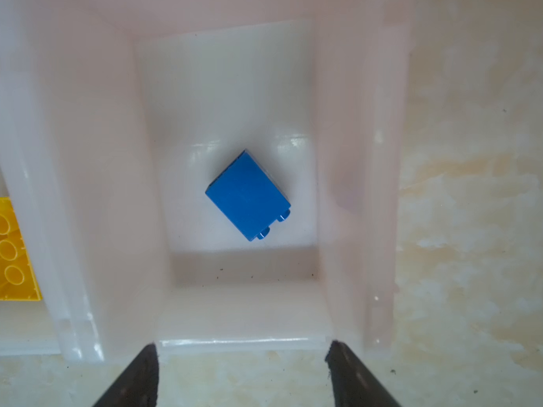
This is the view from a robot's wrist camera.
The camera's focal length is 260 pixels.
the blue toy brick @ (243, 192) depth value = 15 centimeters
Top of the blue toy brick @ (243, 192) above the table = 2 centimeters
